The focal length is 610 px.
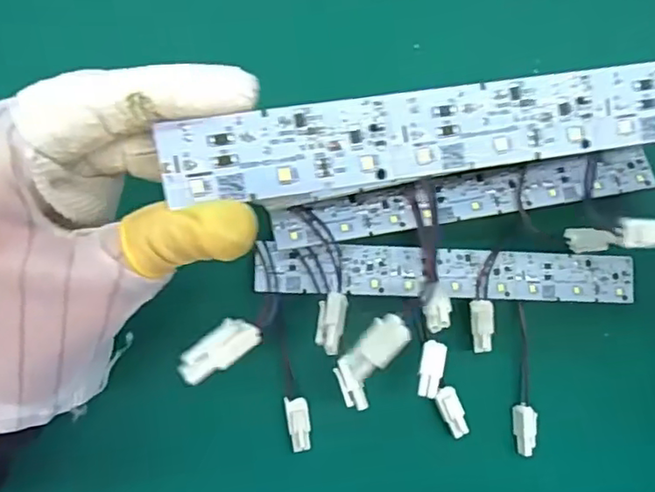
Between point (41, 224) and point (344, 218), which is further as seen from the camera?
point (344, 218)

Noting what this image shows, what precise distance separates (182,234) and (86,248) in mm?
30

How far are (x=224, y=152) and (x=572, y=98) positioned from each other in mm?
104

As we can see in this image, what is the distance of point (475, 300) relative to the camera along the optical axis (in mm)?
297

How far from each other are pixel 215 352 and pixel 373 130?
84 mm

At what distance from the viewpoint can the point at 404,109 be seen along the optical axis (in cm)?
17.8

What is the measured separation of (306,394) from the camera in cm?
29.9

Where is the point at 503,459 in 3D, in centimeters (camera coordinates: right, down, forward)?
(9.5, 11.5, 31.2)

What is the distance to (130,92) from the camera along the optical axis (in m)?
0.161

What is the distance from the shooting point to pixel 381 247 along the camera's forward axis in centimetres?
29.9

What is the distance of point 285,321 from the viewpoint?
0.987 feet

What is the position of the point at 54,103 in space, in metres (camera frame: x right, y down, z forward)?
(-0.067, -0.034, 0.157)

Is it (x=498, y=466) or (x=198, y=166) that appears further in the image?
(x=498, y=466)

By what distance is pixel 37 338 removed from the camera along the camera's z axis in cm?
17.9

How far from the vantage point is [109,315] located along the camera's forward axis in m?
0.181

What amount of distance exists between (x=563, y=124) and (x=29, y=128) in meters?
0.147

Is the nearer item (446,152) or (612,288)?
(446,152)

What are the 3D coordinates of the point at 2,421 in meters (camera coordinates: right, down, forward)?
(-0.102, 0.056, 0.193)

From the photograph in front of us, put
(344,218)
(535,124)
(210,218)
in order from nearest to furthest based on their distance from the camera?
1. (210,218)
2. (535,124)
3. (344,218)

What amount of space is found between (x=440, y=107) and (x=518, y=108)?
24mm

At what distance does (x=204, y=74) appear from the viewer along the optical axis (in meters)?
0.169

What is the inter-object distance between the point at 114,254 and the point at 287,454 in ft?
0.541

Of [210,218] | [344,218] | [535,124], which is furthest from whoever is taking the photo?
[344,218]
